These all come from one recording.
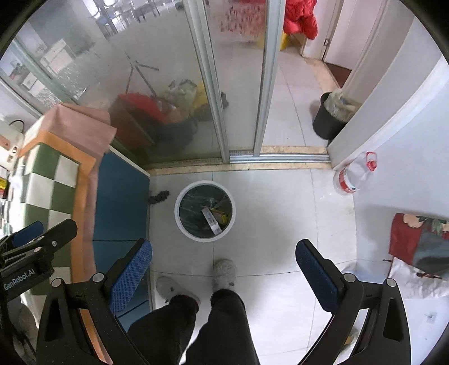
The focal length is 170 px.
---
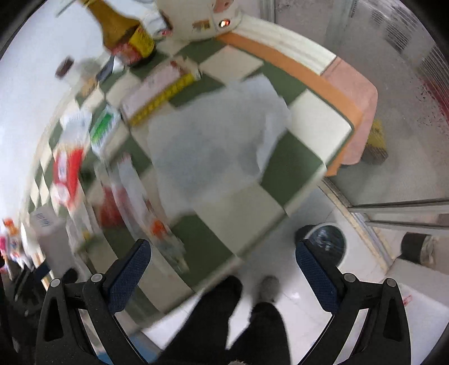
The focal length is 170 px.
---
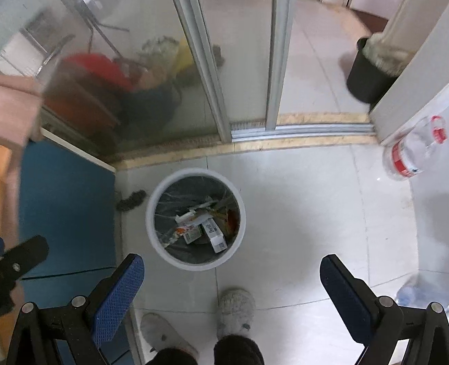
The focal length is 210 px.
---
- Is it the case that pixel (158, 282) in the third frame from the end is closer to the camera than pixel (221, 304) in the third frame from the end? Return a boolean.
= False
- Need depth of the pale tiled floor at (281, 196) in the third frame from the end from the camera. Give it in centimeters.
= 95.2
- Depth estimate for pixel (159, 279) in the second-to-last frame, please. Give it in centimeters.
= 18.8
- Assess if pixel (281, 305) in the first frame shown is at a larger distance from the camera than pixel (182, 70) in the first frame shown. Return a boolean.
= True
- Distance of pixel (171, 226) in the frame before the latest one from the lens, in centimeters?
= 19.1
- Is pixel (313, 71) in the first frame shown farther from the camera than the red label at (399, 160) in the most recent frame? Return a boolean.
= True
